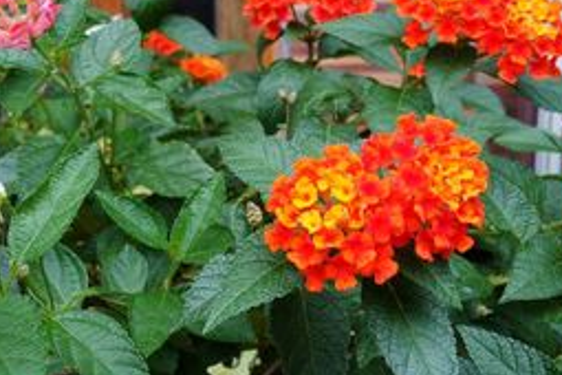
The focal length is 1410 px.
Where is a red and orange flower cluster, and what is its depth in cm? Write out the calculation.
Location: (380, 204)
Opposite edges: (267, 243), (483, 164)
Size in the image = sqrt((483 - 267)^2 + (243 - 164)^2) = 230 px
Real size: about 6.8 cm
Distance = focal length * real size / size in the image = 1410 * 6.8 / 230 = 41.7 cm
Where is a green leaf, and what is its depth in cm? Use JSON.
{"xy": [415, 343], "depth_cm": 42.4}
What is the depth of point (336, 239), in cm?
40.9
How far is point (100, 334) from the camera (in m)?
0.418
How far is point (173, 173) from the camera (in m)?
0.538
